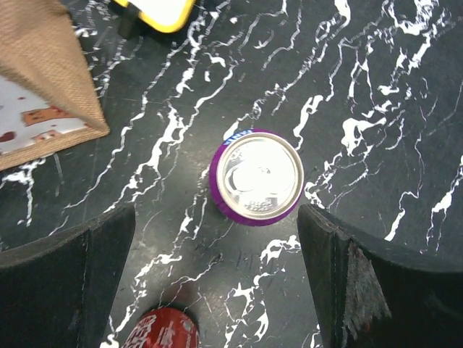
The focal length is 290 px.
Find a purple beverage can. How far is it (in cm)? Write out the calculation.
Pixel: (256, 172)
Edges: (256, 129), (256, 225)
Span in the image = 225 - 129 = 96 px
True span ≈ 6.0 cm
Distance from the camera = focal length × true span / span in the image = 290 × 6.0 / 96 = 18.1 cm
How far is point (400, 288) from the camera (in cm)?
6.5
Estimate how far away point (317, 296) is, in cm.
12.0
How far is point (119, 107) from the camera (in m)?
0.284
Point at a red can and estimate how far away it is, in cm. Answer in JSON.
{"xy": [164, 328], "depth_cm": 22.9}
